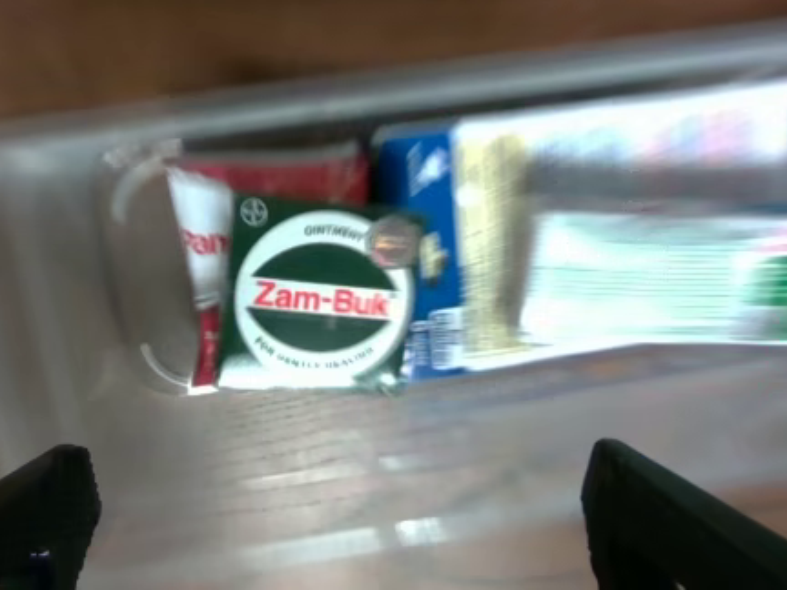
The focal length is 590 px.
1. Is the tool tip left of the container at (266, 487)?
No.
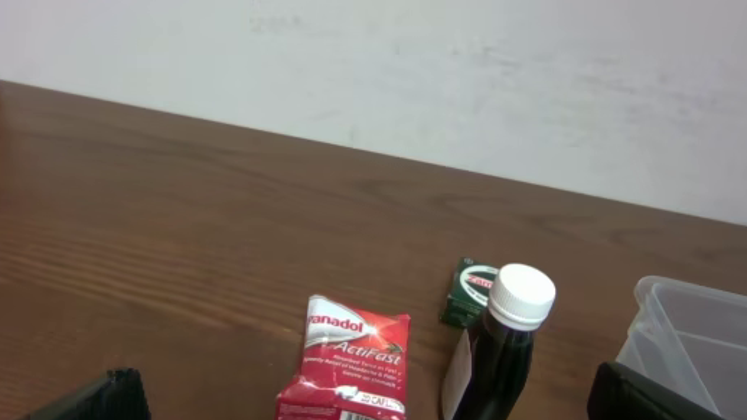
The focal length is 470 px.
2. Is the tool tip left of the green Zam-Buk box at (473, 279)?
Yes.
